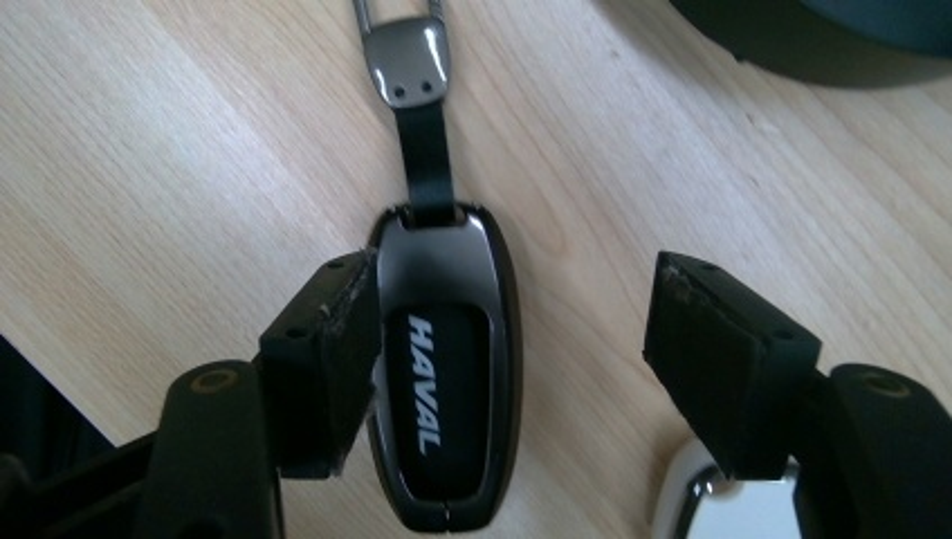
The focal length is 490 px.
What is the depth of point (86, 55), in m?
0.124
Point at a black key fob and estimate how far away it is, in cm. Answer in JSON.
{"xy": [447, 373], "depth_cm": 12.1}
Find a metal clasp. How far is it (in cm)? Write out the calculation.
Position in the image: (405, 43)
Opposite edges: (366, 57), (448, 42)
Apparent size = √((448 - 366)² + (57 - 42)²) = 83 px
Real size ≈ 2.0 cm
Depth = focal length · real size / apparent size = 490 · 2.0 / 83 = 11.8 cm
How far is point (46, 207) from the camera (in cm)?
12.8
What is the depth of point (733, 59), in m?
0.127
